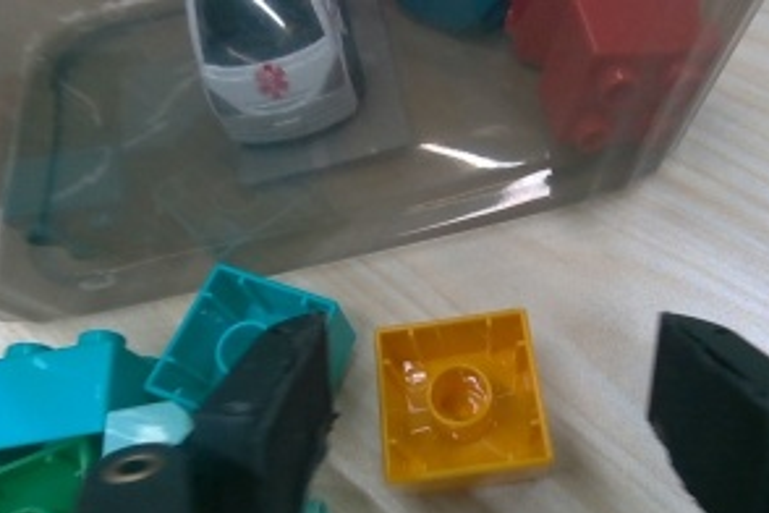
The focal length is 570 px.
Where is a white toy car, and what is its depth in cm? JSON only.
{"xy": [281, 71], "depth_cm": 14.9}
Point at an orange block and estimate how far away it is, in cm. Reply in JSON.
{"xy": [461, 409], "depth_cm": 11.8}
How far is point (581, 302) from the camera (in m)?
0.142
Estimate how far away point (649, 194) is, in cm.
15.3
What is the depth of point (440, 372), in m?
0.114
